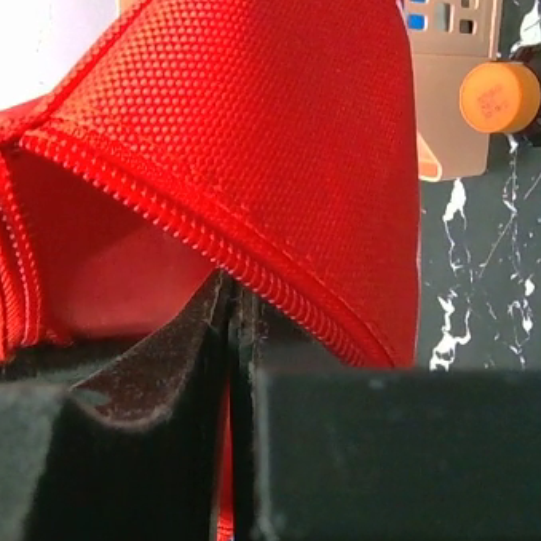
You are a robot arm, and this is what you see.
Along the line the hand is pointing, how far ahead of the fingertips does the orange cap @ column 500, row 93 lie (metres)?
About 0.111 metres.

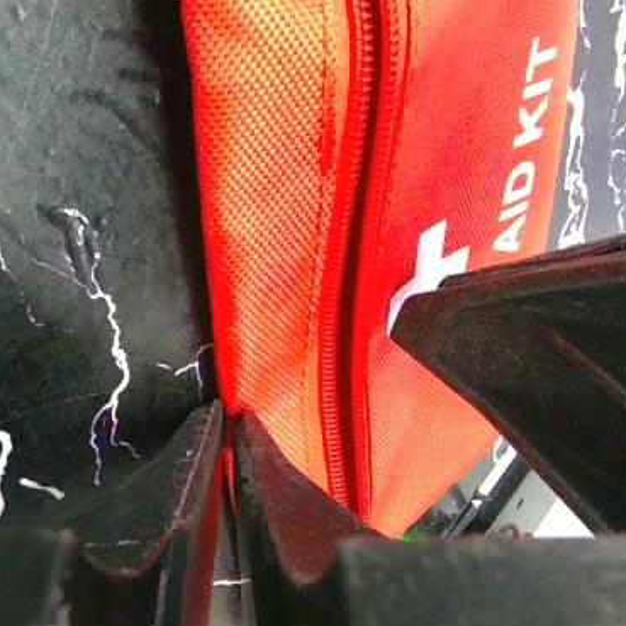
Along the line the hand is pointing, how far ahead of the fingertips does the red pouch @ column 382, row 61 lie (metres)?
About 0.032 metres.

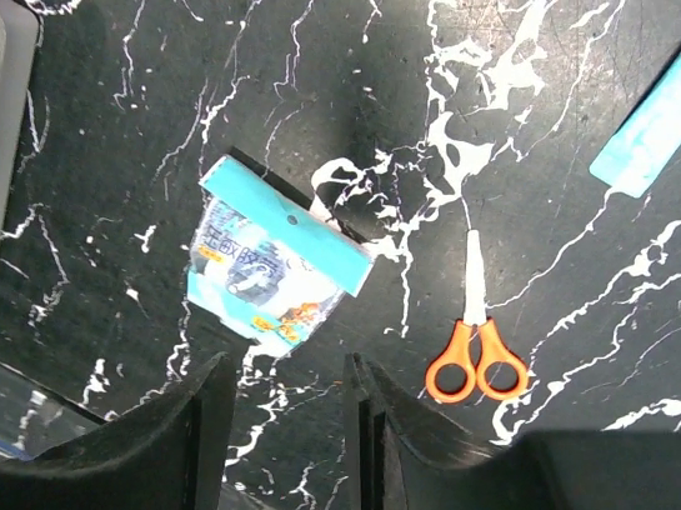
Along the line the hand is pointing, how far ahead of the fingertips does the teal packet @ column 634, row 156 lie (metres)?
About 0.078 metres.

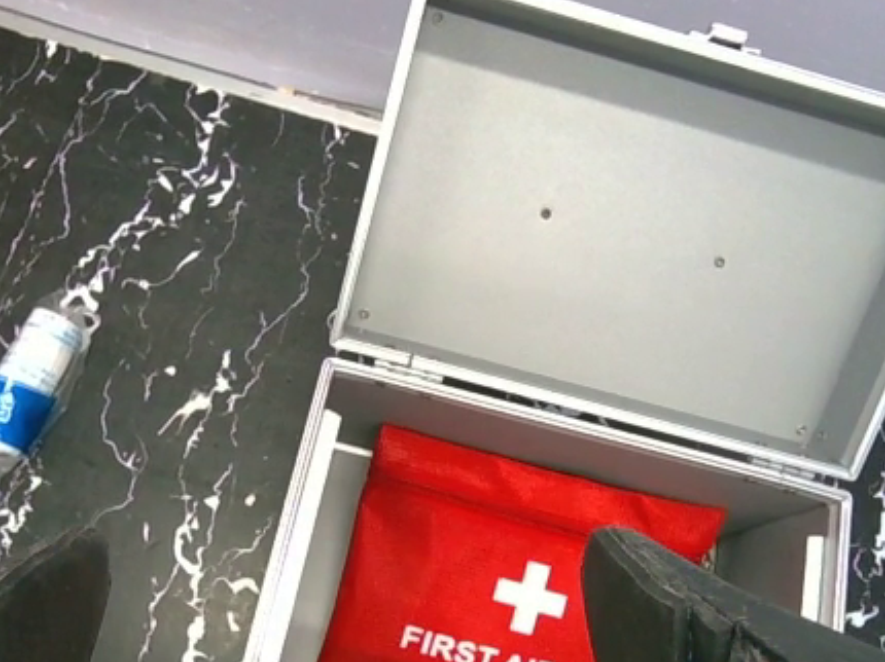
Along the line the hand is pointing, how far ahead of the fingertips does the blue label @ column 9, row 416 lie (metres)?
About 0.208 metres.

